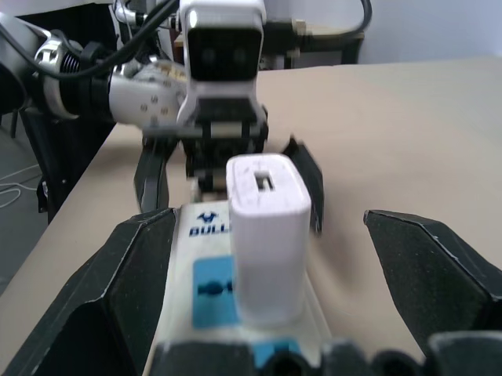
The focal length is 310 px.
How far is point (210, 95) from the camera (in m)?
0.186
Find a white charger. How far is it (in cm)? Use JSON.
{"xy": [269, 199], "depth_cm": 10.2}
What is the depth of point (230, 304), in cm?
12.1
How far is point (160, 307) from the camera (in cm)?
8.4
